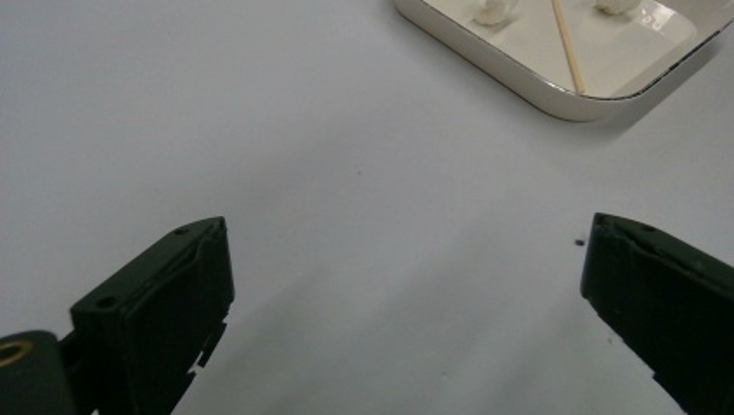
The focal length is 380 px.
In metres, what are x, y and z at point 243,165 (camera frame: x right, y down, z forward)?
(-0.050, -0.017, 0.151)

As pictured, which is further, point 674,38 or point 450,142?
point 674,38

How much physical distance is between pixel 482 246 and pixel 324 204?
0.060 meters

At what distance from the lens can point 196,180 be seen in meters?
0.145

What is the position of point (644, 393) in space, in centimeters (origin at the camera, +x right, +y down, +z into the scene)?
(8.2, 5.5, 11.0)

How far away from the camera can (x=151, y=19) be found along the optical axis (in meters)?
0.203

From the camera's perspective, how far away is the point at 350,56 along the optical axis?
0.192 m

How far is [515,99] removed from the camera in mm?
178

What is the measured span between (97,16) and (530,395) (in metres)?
0.267

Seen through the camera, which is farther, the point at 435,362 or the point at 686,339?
the point at 435,362

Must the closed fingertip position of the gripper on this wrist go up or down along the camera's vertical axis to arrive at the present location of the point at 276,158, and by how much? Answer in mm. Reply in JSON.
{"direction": "up", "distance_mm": 28}

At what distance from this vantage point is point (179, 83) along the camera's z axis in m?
0.175

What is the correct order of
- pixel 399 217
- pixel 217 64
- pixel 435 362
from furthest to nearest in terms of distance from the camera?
pixel 217 64, pixel 399 217, pixel 435 362

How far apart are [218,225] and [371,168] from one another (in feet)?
0.257

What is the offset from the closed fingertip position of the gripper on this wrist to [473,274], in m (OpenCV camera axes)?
(0.027, 0.015, 0.015)

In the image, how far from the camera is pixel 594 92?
0.595 feet

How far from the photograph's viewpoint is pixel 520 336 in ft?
0.386

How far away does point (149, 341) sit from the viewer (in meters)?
0.061

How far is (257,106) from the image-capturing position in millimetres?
169

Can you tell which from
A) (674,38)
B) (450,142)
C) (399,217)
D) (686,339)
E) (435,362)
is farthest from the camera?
(674,38)

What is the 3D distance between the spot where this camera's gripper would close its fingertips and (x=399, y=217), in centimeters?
2.7

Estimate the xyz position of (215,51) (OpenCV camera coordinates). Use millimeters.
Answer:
(-77, -80, 190)

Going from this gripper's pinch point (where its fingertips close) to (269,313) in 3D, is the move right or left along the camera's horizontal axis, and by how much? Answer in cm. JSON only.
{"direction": "left", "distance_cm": 4.1}

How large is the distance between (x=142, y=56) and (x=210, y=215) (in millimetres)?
107

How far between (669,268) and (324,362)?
88mm

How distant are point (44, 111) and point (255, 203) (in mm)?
109

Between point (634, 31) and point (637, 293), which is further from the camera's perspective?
point (634, 31)
